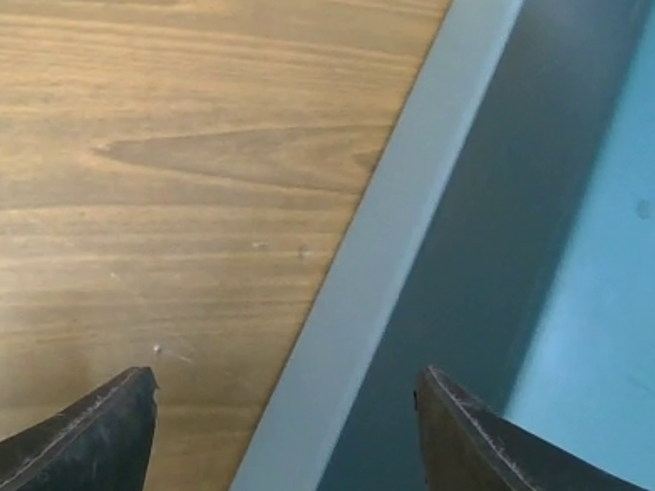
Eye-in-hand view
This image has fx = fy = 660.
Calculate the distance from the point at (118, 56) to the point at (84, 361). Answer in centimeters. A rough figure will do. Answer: 13cm.
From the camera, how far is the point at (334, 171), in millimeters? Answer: 325mm.
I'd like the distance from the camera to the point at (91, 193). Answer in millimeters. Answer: 278mm.
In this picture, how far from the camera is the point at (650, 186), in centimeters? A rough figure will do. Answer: 19cm.
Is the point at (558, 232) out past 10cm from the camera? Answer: Yes.
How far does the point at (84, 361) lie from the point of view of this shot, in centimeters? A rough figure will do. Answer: 27cm.
